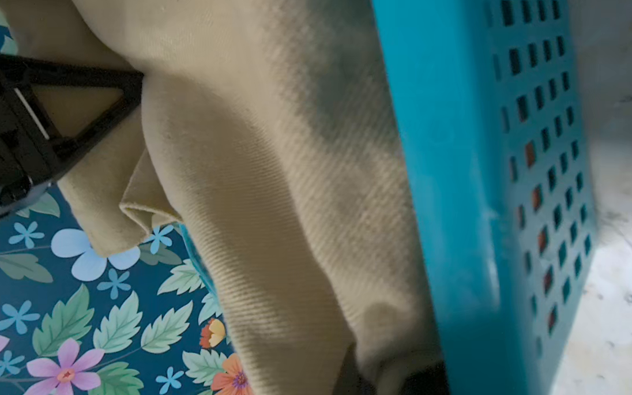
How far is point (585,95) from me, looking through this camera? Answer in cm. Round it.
It's roughly 12 cm from the lens.
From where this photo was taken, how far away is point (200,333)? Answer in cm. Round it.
Roughly 60 cm.
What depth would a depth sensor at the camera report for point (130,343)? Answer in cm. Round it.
Estimated at 56 cm.
